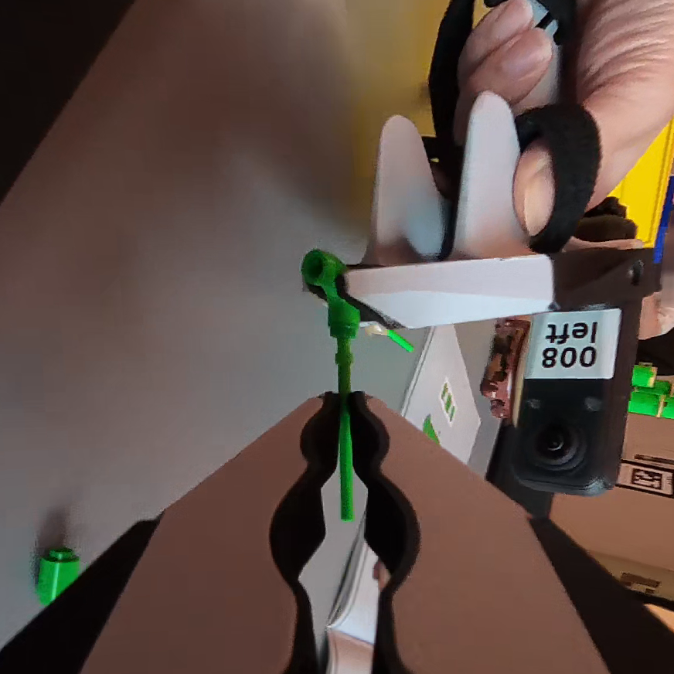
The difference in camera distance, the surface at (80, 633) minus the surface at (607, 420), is -7 in.
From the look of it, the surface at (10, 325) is 5 in from the camera.
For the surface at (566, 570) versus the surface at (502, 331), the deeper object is the surface at (502, 331).
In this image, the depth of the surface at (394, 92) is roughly 11 in.
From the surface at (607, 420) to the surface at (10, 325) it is 9 in.
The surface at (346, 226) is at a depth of 10 in.
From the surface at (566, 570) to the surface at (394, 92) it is 9 in.
